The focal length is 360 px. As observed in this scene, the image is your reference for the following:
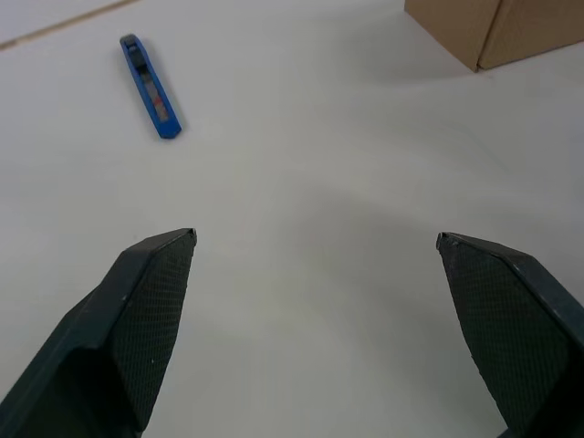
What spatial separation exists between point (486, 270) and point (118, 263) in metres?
0.08

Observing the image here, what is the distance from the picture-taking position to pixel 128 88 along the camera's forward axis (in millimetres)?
249

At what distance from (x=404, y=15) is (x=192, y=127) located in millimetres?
187

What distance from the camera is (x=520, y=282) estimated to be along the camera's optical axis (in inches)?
2.66

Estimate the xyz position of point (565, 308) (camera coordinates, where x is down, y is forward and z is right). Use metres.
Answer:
(0.015, 0.061, 0.047)

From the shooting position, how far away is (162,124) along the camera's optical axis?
21.6cm

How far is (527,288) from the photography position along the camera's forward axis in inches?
2.59

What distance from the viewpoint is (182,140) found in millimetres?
219

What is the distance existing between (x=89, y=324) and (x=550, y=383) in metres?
0.08

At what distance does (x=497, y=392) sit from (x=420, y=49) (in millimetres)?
243

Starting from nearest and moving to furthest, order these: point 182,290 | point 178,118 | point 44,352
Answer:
point 44,352 < point 182,290 < point 178,118

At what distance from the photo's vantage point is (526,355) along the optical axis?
0.07 m

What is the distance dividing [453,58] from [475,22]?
29 mm

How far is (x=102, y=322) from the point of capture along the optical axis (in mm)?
59

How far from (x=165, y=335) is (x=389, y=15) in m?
0.29

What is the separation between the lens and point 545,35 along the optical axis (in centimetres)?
22.1

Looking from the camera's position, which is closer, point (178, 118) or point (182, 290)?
point (182, 290)

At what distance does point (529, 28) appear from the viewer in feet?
0.70

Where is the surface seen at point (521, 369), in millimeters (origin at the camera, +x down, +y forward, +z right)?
(28, 66, 43)

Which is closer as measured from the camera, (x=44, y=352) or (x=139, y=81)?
(x=44, y=352)

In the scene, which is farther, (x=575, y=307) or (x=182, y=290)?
(x=182, y=290)

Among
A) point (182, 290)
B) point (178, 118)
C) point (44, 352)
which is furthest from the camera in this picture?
point (178, 118)

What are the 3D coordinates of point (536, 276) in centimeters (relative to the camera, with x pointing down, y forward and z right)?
(1.1, 6.8, 4.7)
